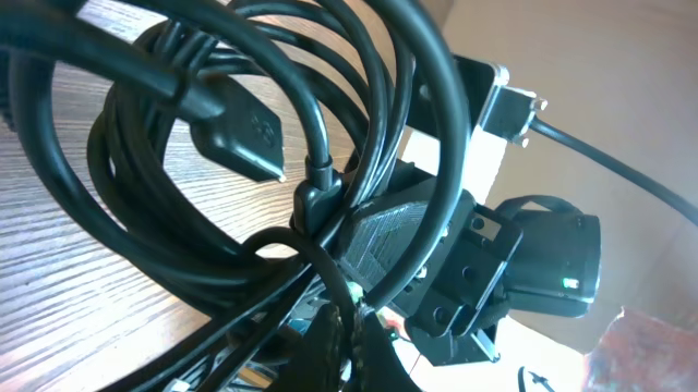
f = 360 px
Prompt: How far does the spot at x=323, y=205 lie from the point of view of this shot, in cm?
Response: 11.7 centimetres

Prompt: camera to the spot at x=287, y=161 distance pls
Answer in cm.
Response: 41.3 centimetres

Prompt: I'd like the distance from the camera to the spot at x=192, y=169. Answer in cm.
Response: 27.4 centimetres

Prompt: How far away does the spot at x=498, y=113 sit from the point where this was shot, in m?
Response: 0.171 metres

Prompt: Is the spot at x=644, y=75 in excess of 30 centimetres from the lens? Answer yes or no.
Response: yes

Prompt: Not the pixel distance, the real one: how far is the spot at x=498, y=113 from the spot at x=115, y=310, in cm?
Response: 29.6 centimetres

